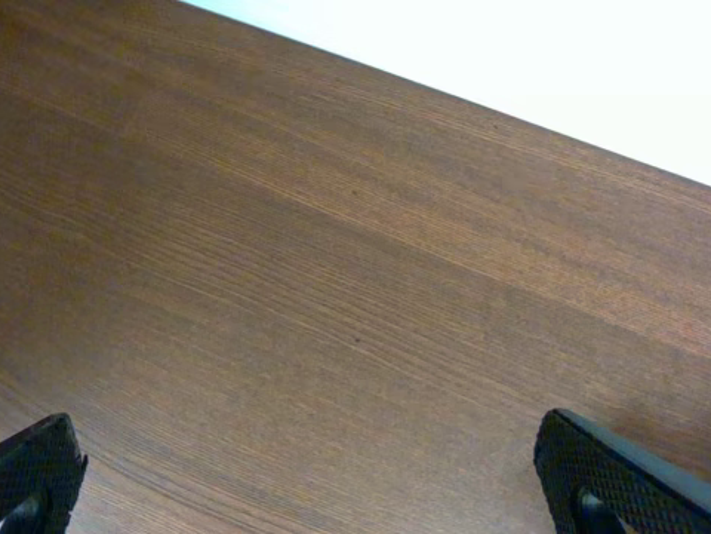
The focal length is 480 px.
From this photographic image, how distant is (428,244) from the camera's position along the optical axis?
16.77 inches

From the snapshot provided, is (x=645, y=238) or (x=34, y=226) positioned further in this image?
(x=645, y=238)

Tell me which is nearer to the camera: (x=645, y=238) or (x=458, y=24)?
(x=458, y=24)

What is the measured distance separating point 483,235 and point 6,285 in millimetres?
421

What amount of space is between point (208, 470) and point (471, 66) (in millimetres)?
398

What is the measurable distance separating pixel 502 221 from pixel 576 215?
0.07 m

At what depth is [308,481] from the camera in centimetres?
38.4

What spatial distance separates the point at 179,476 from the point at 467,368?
0.25 metres

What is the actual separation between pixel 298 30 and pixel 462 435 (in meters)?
0.39

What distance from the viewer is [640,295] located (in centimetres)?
42.8

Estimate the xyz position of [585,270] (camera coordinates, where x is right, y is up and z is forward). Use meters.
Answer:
(0.197, -0.003, 0.430)

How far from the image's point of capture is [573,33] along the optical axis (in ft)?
1.14

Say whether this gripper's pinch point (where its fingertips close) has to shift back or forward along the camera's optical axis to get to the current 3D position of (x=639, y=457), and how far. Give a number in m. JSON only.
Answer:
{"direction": "back", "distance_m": 0.020}

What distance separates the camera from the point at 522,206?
43.7 centimetres

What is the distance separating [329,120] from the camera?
0.44 metres

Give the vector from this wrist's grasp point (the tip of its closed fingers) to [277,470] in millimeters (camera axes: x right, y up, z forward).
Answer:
(-54, -131, 289)

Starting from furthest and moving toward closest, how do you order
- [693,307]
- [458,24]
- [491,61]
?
[693,307] > [491,61] > [458,24]

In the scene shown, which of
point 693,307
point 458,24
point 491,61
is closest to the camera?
point 458,24

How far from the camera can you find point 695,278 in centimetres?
43.5

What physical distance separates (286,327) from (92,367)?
0.17 metres

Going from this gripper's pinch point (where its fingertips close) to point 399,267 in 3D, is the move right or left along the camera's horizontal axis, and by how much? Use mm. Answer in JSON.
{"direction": "right", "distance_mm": 46}

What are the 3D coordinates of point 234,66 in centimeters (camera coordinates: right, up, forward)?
(-11.4, 19.0, 44.6)

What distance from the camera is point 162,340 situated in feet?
1.30

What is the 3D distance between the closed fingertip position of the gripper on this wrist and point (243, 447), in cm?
32.2

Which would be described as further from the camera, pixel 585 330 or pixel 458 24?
pixel 585 330

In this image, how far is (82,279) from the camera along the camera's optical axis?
15.78 inches

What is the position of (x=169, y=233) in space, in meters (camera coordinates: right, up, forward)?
(-0.165, 0.029, 0.413)
